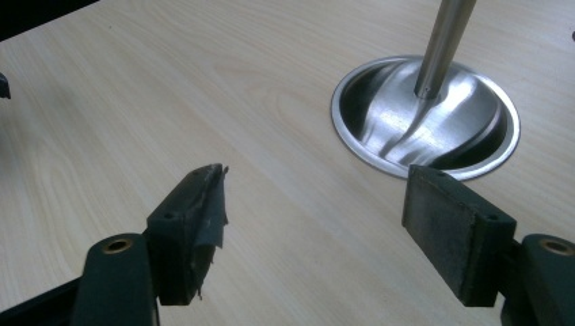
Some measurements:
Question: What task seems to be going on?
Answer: The open gripper is held over the table near the round metal object, but the exact task isn't clear.

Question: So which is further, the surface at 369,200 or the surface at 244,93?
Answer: surface at 244,93

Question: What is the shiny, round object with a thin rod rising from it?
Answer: It looks like a round metal dish or recessed fitting with a metal rod standing in it.

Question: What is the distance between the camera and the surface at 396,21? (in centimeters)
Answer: 33

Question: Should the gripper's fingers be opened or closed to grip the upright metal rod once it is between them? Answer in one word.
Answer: Closed

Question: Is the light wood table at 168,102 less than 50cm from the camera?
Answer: yep

